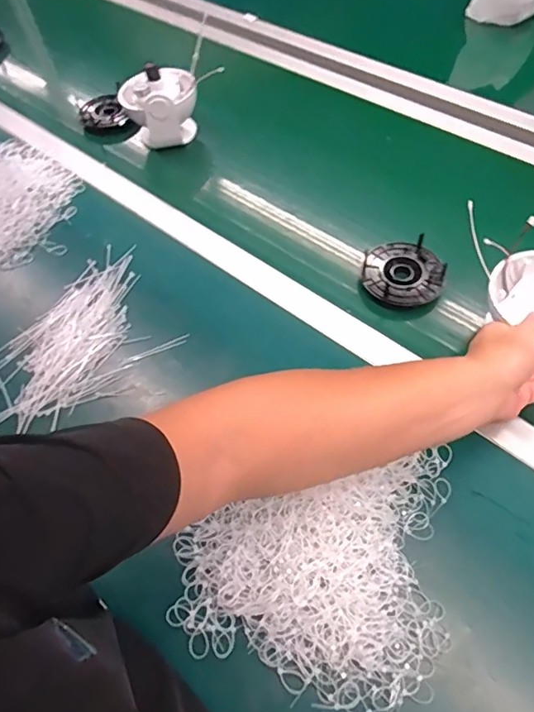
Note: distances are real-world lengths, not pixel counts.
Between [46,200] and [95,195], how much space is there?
7.2 centimetres

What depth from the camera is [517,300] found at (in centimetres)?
50.0

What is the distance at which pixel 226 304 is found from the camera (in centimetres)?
60.3

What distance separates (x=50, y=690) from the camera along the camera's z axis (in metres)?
0.219

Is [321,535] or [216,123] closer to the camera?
[321,535]

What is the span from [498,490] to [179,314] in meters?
0.398

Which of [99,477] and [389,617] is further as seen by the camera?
[389,617]

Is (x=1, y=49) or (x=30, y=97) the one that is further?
(x=30, y=97)

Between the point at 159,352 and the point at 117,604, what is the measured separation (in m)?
0.260

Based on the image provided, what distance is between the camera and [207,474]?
338 mm

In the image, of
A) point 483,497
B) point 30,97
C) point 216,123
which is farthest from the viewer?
point 30,97

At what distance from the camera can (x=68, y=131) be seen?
123.4 cm

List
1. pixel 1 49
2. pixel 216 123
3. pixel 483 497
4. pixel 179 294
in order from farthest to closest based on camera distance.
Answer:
pixel 1 49 > pixel 216 123 > pixel 179 294 > pixel 483 497

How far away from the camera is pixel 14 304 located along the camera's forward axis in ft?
2.028

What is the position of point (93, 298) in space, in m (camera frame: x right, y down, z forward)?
(-0.215, -0.073, 0.620)

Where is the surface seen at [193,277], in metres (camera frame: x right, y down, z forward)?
(-0.095, -0.101, 0.634)

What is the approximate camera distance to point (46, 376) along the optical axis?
22.09 inches

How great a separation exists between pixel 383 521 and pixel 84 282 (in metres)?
0.461

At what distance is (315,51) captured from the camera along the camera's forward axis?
0.853 metres

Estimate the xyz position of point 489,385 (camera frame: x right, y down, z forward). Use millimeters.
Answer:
(183, 24, 398)

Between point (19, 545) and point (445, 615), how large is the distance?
13.37 inches

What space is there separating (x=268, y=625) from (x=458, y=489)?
0.697ft

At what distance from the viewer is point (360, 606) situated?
0.401m
